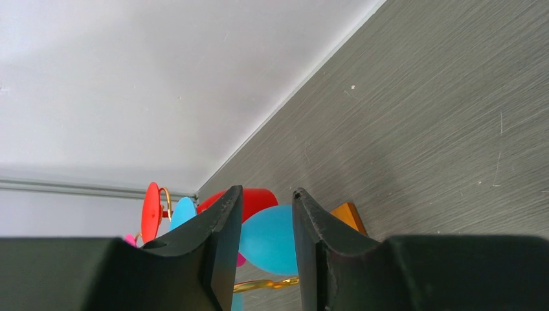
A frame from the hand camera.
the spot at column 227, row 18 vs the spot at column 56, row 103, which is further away spot at column 56, row 103
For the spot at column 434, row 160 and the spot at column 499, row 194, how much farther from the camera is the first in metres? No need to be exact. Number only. 0.07
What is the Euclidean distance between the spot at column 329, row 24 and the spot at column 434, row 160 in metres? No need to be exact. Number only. 0.34
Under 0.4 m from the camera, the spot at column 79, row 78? Nope
